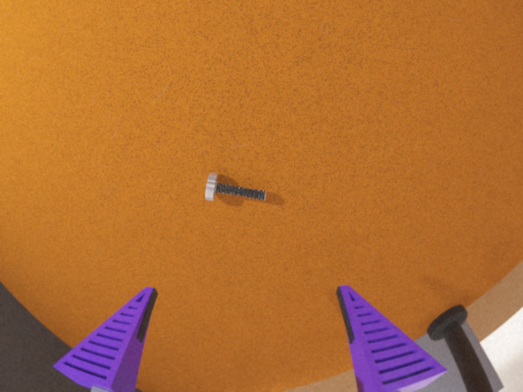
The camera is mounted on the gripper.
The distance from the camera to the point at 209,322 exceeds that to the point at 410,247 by 5.3 centimetres.
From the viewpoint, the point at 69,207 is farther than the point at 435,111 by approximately 4.3 centimetres.
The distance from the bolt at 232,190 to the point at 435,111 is 20.7 centimetres.
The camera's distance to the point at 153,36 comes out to 15.8 centimetres.
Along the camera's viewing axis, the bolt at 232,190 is 20.1 centimetres out.
